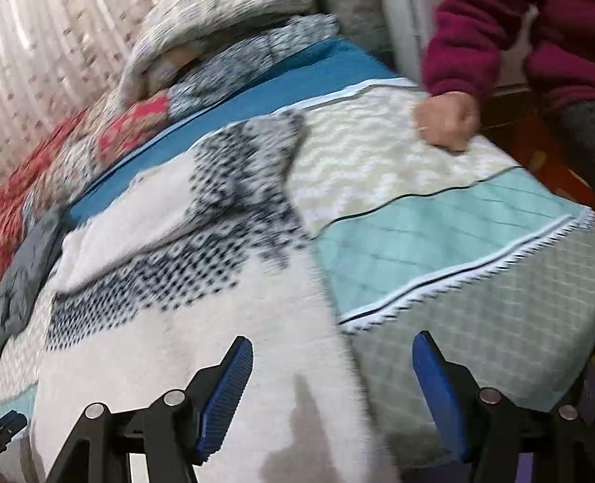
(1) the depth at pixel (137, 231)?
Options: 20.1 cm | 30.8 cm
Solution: 30.8 cm
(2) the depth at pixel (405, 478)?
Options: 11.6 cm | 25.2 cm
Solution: 11.6 cm
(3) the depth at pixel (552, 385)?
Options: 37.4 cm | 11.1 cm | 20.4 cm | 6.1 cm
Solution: 11.1 cm
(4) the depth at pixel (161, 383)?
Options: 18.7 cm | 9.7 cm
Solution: 18.7 cm
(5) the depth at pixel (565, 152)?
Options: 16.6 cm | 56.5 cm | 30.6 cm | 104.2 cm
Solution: 30.6 cm
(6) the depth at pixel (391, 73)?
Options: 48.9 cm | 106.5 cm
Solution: 48.9 cm
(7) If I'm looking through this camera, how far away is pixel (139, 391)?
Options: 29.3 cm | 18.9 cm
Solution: 18.9 cm
